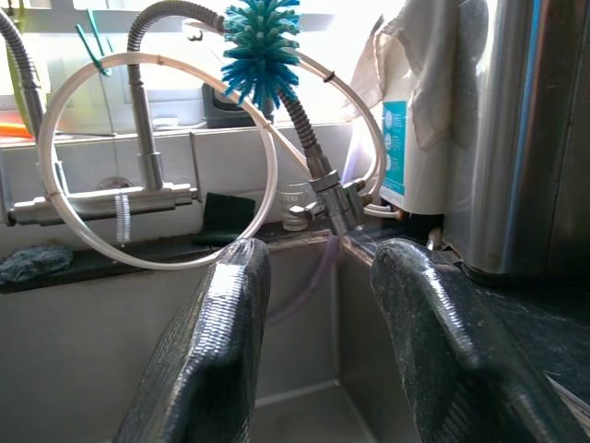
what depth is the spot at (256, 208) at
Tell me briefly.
The range from the camera to the spot at (256, 208) is 46.9 cm.
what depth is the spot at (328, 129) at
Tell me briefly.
The range from the camera to the spot at (328, 129) is 48.3 cm.
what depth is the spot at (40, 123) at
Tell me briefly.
The range from the camera to the spot at (40, 123) is 35.5 cm.
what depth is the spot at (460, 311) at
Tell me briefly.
The range from the camera to the spot at (460, 311) is 6.4 cm.
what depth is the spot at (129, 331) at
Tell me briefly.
The range from the camera to the spot at (129, 331) is 41.7 cm.
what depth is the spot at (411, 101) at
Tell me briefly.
The range from the camera to the spot at (411, 101) is 35.0 cm.
